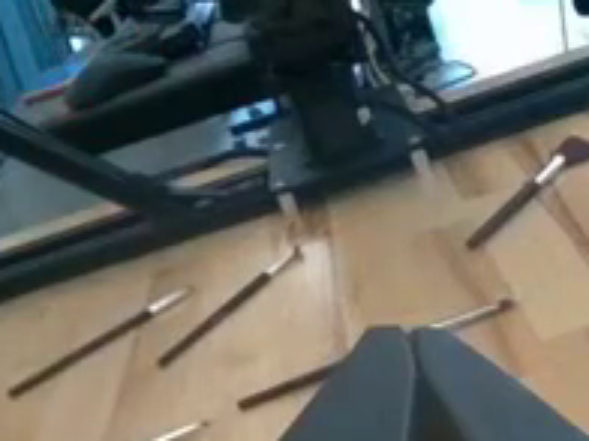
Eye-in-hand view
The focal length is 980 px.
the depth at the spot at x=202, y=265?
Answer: 713 millimetres
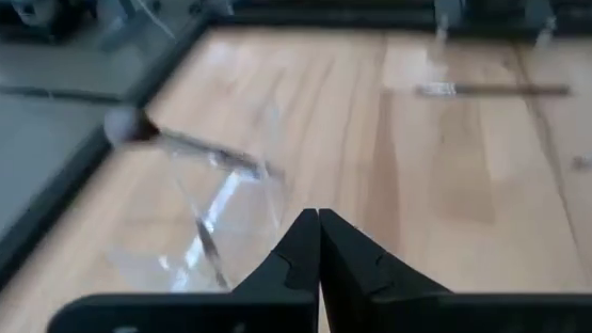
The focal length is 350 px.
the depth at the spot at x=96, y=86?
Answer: 1879 millimetres
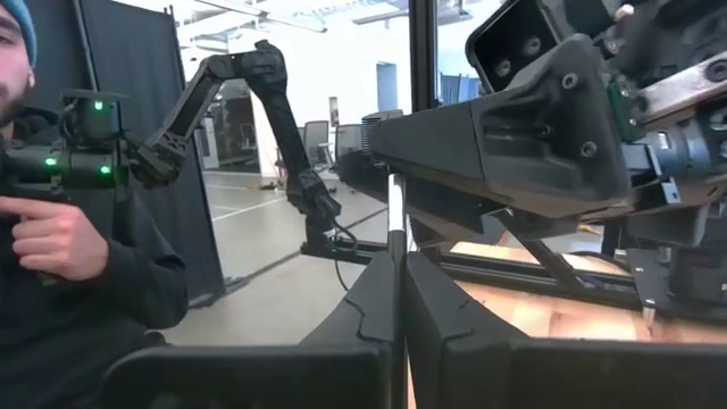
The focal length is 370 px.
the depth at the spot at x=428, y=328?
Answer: 72 millimetres
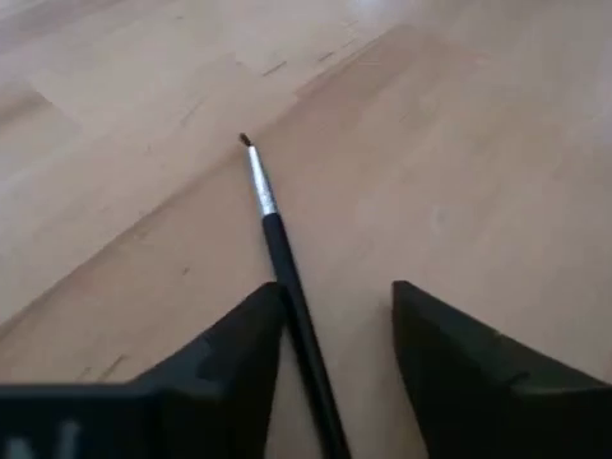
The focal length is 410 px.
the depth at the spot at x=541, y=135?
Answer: 112 millimetres
